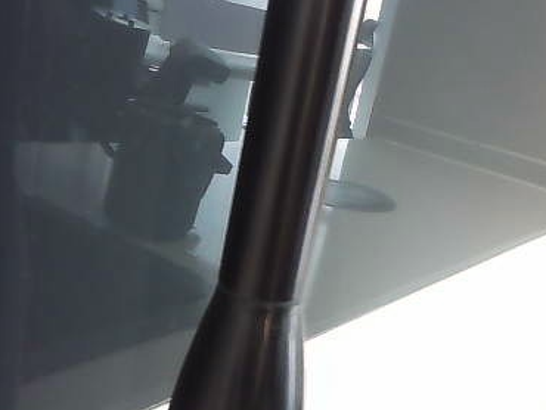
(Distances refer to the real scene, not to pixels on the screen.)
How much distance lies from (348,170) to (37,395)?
0.655 ft

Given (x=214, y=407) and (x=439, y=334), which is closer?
(x=214, y=407)

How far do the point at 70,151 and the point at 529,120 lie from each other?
0.466m

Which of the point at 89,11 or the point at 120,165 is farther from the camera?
the point at 120,165

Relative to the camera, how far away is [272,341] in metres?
0.178

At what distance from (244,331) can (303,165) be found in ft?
0.152

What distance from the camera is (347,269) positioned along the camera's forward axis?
404mm

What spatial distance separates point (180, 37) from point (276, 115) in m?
0.094

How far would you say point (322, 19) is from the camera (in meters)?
0.159

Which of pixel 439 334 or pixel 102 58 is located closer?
pixel 102 58

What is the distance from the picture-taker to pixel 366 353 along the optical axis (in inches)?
16.26

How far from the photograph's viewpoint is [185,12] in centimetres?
24.2

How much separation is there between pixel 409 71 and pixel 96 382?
24.5 cm

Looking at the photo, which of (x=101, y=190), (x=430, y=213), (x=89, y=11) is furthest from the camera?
(x=430, y=213)

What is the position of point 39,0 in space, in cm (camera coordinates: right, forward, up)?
(-6.5, 20.0, 5.7)

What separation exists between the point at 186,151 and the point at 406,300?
0.261 meters

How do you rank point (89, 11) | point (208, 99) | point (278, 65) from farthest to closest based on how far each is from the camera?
1. point (208, 99)
2. point (89, 11)
3. point (278, 65)

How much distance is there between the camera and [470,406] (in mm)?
440

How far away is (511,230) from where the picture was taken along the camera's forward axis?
640 mm

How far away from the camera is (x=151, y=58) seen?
237 millimetres

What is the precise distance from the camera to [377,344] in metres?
0.421

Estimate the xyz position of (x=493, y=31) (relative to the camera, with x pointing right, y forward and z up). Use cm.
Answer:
(15.6, 46.8, 12.3)

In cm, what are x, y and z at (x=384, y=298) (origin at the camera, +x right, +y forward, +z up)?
(7.7, 45.8, -6.5)
